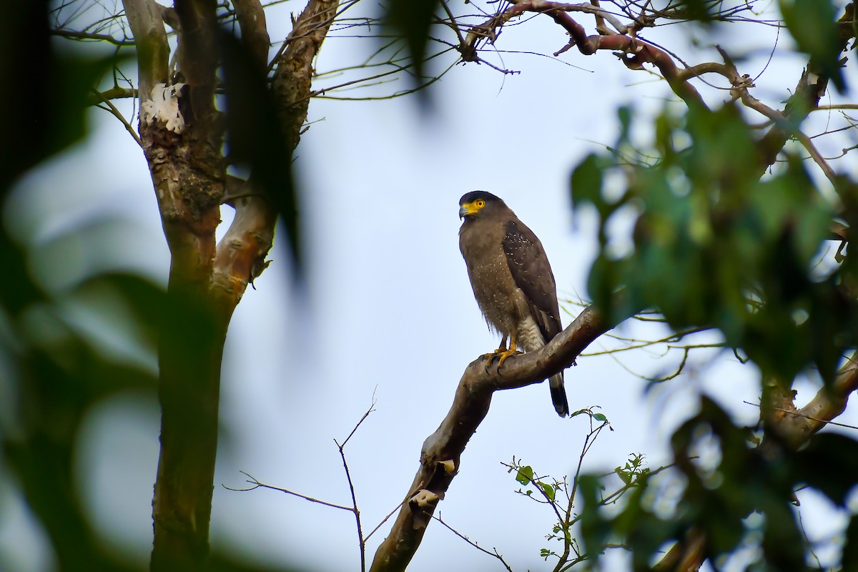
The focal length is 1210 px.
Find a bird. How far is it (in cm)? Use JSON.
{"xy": [510, 282], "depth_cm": 292.6}
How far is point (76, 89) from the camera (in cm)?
117.5
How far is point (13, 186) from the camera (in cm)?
116.6
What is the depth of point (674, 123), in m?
1.448
